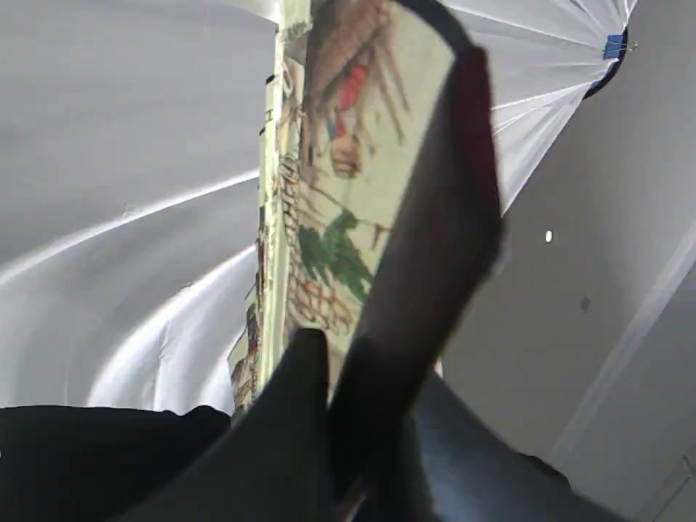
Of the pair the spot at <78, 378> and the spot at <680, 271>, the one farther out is the spot at <680, 271>.
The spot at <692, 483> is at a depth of 13 ft.
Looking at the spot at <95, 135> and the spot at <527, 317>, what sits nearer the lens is the spot at <95, 135>.
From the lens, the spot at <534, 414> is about 14 ft away.
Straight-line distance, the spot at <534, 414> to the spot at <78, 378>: 10 ft.
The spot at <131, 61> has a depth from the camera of 4 ft.
